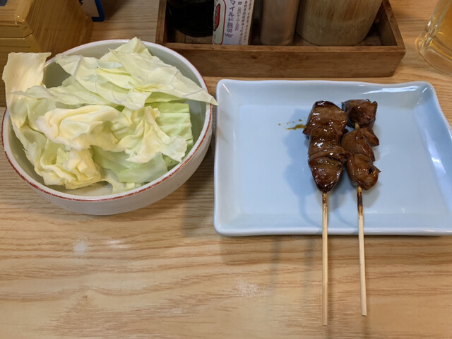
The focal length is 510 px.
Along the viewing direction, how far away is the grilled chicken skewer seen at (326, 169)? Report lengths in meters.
0.335 m
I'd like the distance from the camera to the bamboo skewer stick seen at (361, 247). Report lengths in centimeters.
31.5 cm
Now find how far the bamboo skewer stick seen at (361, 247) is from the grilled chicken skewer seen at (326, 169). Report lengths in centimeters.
5.6 cm
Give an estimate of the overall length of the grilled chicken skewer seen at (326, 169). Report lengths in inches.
6.0 in
